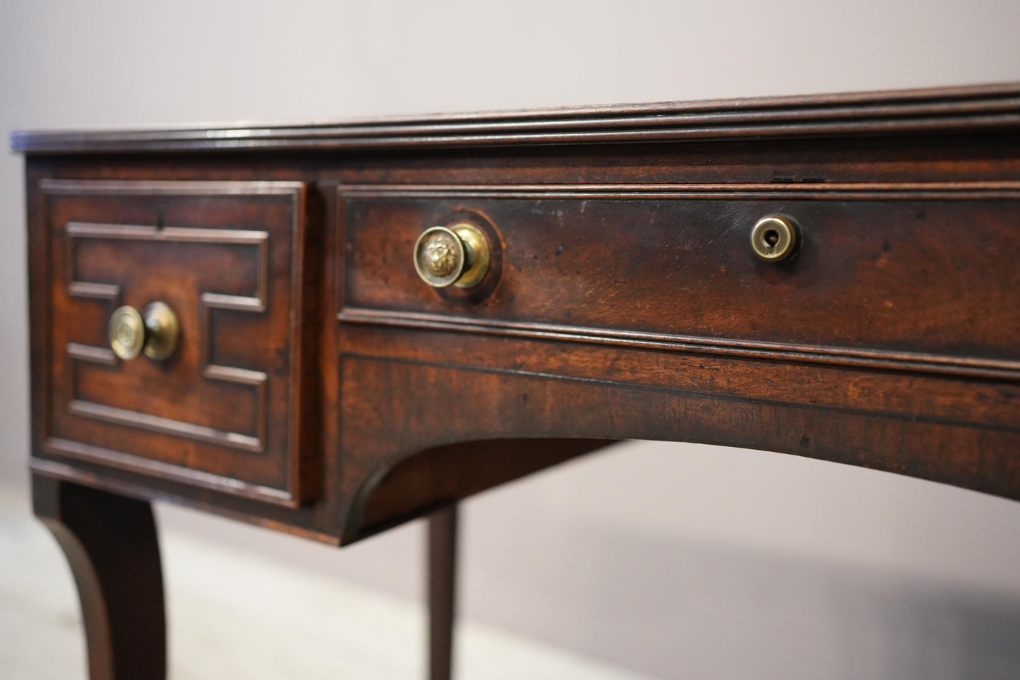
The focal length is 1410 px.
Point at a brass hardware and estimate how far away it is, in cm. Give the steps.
Position in the image: (452, 255)
Edges: (414, 259), (488, 252)
Apparent size = sqrt((488 - 414)^2 + (259 - 252)^2) = 74 px
Physical size ≈ 4.0 cm
Distance from the camera = focal length * physical size / apparent size = 1410 * 4.0 / 74 = 76.2 cm
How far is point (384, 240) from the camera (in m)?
0.81
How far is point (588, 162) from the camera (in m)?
0.74
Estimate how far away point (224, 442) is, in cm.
87.5
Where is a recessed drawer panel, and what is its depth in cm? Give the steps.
Position in the image: (201, 331)
Edges: (140, 183), (222, 490)
Apparent size = sqrt((222 - 140)^2 + (490 - 183)^2) = 318 px
Physical size ≈ 19.9 cm
Distance from the camera = focal length * physical size / apparent size = 1410 * 19.9 / 318 = 88.2 cm
